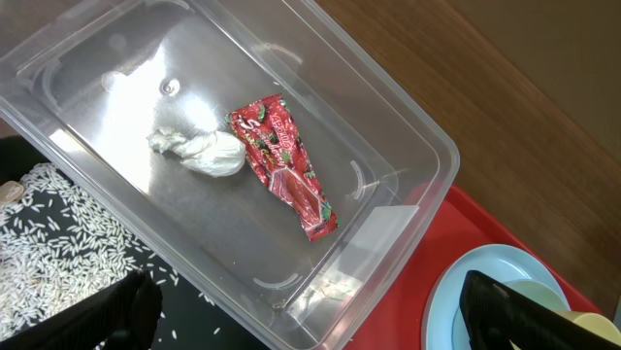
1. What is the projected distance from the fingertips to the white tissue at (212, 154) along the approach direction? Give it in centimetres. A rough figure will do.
16 cm from the fingertips.
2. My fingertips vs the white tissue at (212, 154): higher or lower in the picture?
In the picture, the fingertips appear lower than the white tissue at (212, 154).
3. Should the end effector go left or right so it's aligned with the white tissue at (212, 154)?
Going by the photo, left.
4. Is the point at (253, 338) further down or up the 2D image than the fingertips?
The point at (253, 338) is further down in the 2D image.
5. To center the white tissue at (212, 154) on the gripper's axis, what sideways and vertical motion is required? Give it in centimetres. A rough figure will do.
Shift 8 cm to the left and 2 cm down.
